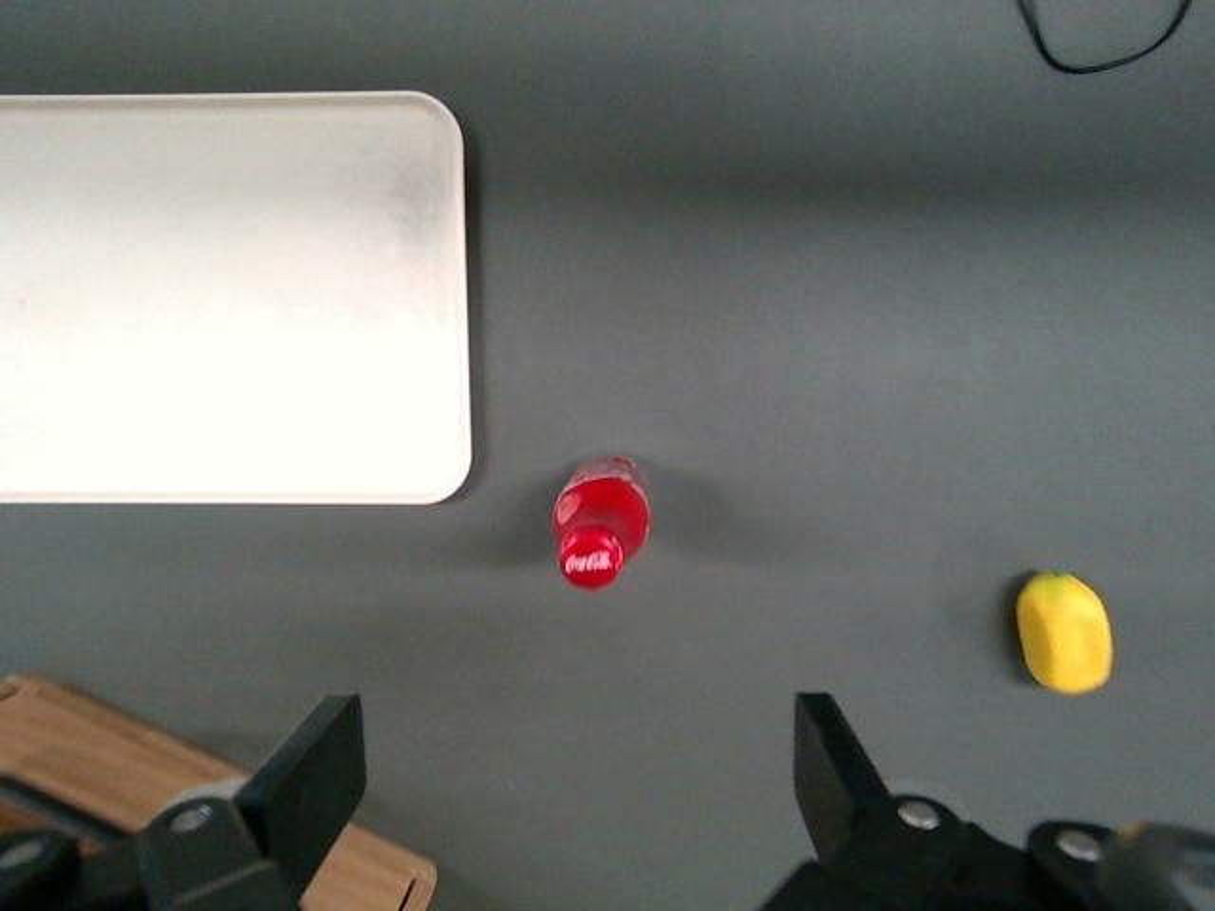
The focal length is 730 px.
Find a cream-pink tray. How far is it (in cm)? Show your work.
Location: (228, 285)
Edges: (236, 95), (236, 503)
Size in pixels = 503 − 95 = 408 px
True size ≈ 27.1 cm
Depth = focal length × true size / size in pixels = 730 × 27.1 / 408 = 48.5 cm
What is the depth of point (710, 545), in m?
0.506
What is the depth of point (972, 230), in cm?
47.6
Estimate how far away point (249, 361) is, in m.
0.495
